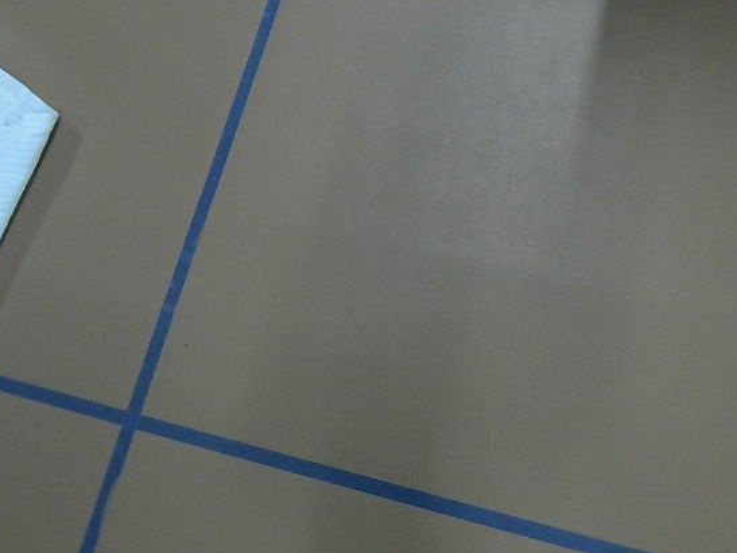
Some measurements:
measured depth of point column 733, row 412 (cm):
39.1
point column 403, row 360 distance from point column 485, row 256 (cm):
9.1
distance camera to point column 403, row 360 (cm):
41.6
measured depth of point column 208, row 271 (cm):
44.1
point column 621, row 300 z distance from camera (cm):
41.3
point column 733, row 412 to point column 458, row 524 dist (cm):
18.7
